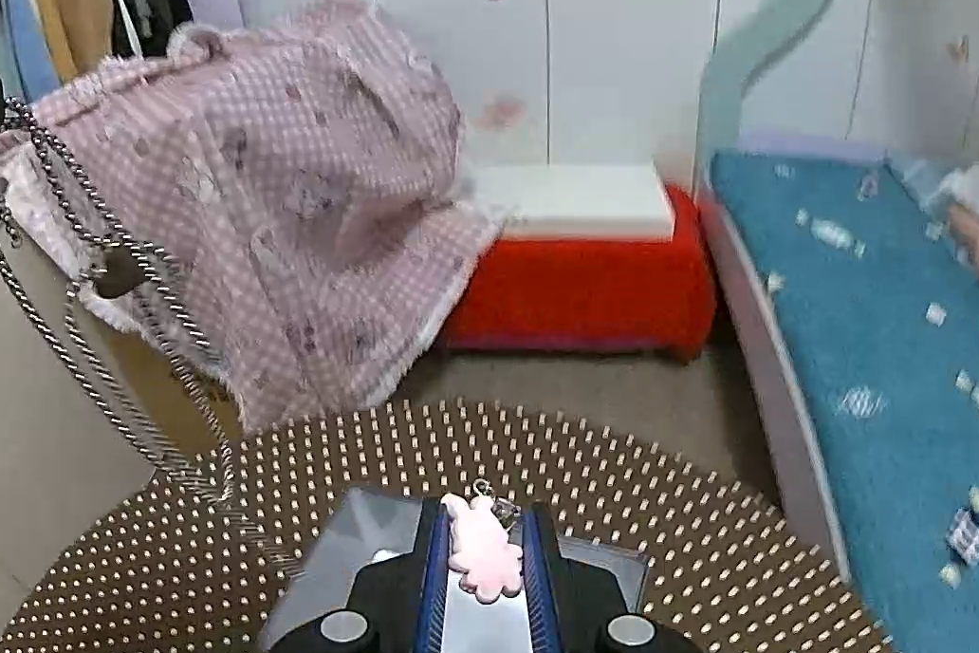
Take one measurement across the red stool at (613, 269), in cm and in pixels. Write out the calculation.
Real size: about 50.3 cm
Edge pixels: (479, 263), (711, 275)
Size in the image = sqrt((711 - 479)^2 + (275 - 263)^2) = 232 px
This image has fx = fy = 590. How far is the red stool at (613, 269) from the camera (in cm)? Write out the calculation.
Depth = focal length * real size / size in the image = 590 * 50.3 / 232 = 127.9 cm
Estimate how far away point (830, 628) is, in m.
0.249
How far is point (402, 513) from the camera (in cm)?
25.9
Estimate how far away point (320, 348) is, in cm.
90.2
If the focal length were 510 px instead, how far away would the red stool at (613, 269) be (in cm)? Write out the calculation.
Depth = focal length * real size / size in the image = 510 * 50.3 / 232 = 110.6 cm
